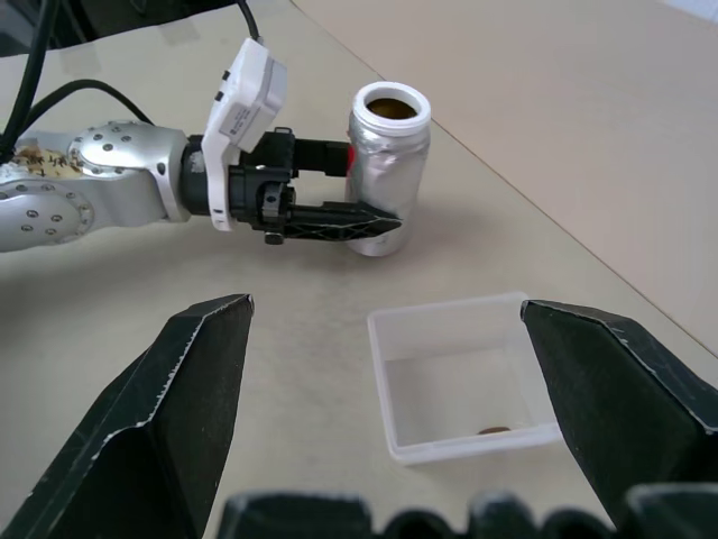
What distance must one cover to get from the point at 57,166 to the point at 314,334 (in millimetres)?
188

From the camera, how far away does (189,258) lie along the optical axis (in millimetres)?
336

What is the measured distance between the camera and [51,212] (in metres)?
0.25

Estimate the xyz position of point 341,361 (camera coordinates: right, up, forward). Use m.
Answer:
(-0.008, -0.060, 0.284)

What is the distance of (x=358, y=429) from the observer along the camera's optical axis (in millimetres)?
254

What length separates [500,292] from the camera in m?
0.31

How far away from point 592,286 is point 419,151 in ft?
0.54

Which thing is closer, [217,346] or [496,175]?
[217,346]

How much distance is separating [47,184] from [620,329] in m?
0.29

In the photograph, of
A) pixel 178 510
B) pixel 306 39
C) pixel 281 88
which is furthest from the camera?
pixel 306 39

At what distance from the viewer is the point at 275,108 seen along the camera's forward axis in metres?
0.24

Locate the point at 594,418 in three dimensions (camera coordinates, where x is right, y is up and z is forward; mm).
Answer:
(42, -26, 75)

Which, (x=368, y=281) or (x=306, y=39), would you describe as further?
(x=306, y=39)

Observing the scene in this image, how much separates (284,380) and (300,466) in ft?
0.18

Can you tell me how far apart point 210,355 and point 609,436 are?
0.07 meters

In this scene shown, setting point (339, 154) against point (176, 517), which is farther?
point (339, 154)

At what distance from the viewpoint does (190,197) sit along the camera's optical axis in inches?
10.88

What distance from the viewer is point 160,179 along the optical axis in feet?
0.86

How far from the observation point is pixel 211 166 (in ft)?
0.85

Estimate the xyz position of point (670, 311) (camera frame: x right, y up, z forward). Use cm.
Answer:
(21.4, -2.9, 29.0)

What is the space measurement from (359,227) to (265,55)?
4.57 inches

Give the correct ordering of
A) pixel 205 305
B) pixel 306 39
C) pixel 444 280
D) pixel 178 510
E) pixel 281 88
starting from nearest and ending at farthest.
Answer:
1. pixel 178 510
2. pixel 205 305
3. pixel 281 88
4. pixel 444 280
5. pixel 306 39

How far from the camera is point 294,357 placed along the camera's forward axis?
28.8 cm
